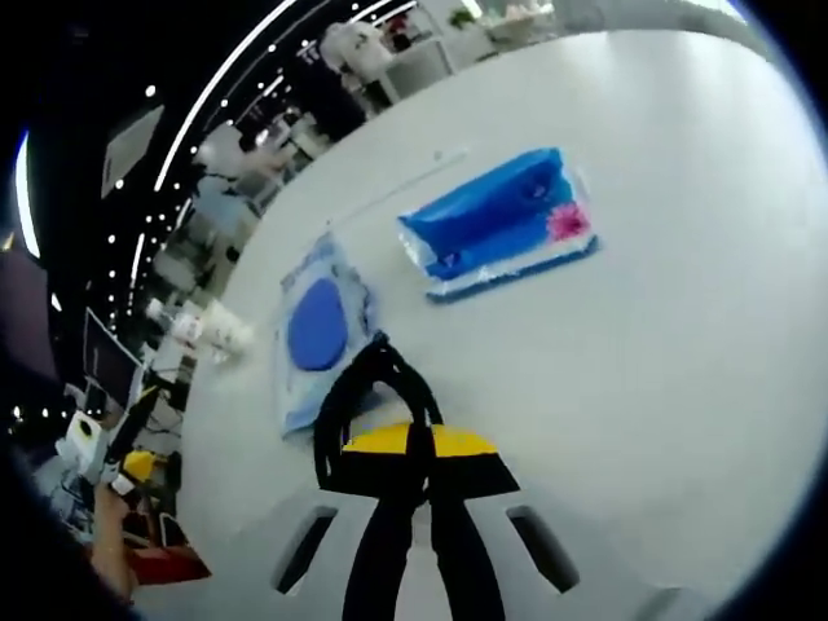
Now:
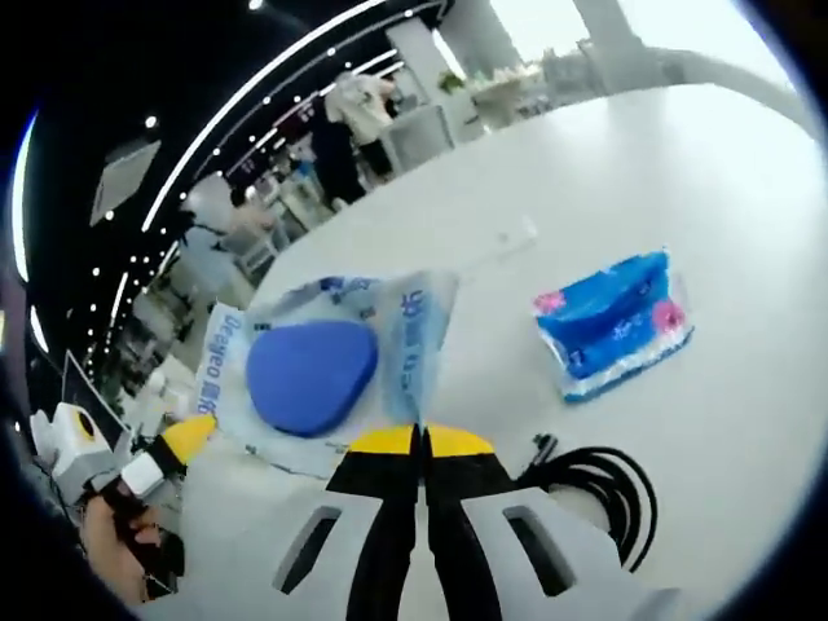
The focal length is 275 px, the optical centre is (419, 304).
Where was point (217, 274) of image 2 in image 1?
[232, 218]
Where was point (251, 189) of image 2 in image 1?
[263, 134]
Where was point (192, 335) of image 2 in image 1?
[214, 279]
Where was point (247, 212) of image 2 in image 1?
[257, 157]
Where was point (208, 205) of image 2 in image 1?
[219, 155]
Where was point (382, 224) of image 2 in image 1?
[356, 154]
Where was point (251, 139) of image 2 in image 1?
[260, 86]
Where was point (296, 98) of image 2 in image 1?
[304, 42]
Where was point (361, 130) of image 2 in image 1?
[363, 69]
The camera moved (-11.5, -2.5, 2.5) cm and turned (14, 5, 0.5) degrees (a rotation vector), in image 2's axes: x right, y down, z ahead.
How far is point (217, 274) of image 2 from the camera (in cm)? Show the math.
Match in image 1: (232, 218)
Lens distortion: too large to triangulate
Estimated depth ≈ 220.3 cm
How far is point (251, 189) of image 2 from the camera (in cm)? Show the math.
Match in image 1: (263, 134)
Lens distortion: too large to triangulate
Estimated depth ≈ 266.0 cm
